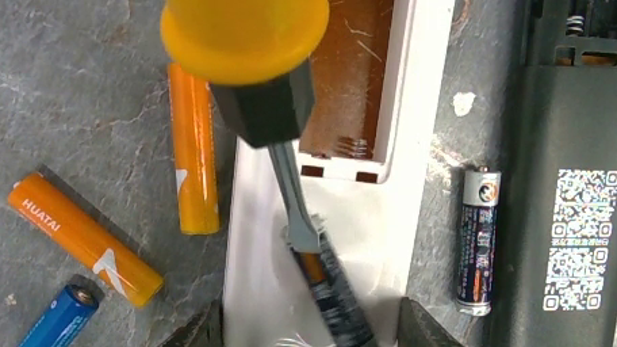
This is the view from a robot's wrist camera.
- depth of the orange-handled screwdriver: 5.2 centimeters.
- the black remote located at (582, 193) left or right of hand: Right.
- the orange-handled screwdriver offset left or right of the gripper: 0.6 centimeters to the left.
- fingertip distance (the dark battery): 1.7 centimeters.
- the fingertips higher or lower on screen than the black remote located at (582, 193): Lower.
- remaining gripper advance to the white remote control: 2.9 centimeters.
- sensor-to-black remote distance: 14.6 centimeters.
